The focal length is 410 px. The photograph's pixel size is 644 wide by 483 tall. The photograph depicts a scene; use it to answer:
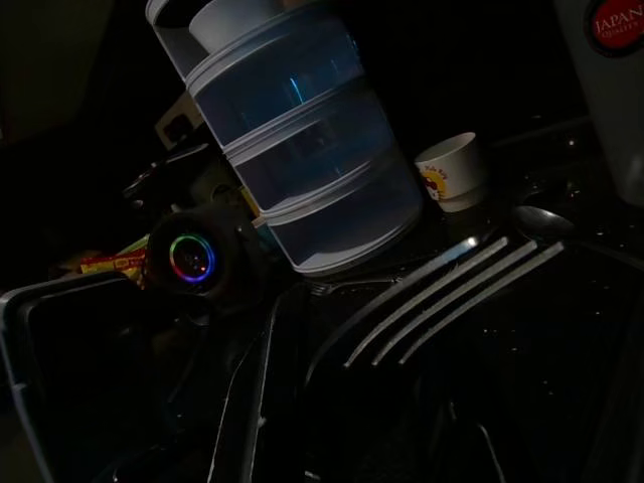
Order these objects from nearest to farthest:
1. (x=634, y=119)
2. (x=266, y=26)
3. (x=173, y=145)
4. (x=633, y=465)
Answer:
1. (x=633, y=465)
2. (x=634, y=119)
3. (x=266, y=26)
4. (x=173, y=145)

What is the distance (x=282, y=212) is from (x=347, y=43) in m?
0.244

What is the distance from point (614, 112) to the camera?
321 mm

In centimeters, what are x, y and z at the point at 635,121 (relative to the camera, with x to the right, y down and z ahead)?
(24.2, -8.8, 31.2)

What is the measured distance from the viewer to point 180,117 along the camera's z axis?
103.0 centimetres

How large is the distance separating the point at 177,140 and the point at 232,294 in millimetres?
660

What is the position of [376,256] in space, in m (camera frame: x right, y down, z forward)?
(0.072, 0.027, 0.538)

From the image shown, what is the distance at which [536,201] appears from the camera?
432 mm

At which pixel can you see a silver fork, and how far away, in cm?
(322,289), 53.1 cm

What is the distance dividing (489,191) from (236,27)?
37.7 cm

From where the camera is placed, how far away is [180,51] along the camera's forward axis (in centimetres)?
51.9

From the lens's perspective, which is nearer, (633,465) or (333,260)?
(633,465)

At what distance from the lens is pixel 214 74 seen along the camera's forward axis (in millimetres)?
482

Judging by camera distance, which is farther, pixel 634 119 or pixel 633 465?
pixel 634 119

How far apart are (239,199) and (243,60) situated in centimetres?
33.7

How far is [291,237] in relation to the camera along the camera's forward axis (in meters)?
0.586

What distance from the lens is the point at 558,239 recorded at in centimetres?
35.7

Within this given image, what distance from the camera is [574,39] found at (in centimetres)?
31.5
